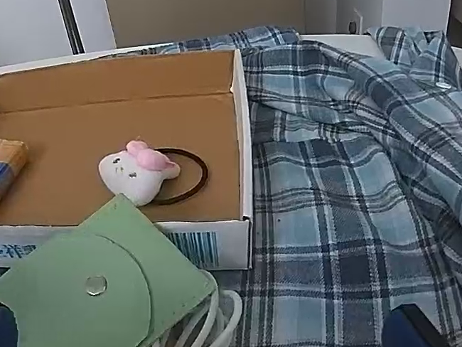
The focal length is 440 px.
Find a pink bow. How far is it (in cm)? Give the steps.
Pixel: (148, 158)
Edge pixels: (127, 145), (167, 169)
Apparent size = √((167 − 127)² + (169 − 145)²) = 47 px
True size ≈ 3.0 cm
Distance from the camera = focal length × true size ÷ apparent size = 440 × 3.0 ÷ 47 = 28.1 cm
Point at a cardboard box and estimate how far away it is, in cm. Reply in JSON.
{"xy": [77, 111], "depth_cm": 36.5}
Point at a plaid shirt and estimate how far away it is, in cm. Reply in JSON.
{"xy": [389, 171], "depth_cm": 25.4}
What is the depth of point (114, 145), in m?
0.322
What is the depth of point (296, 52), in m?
0.362
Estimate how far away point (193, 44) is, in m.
0.450
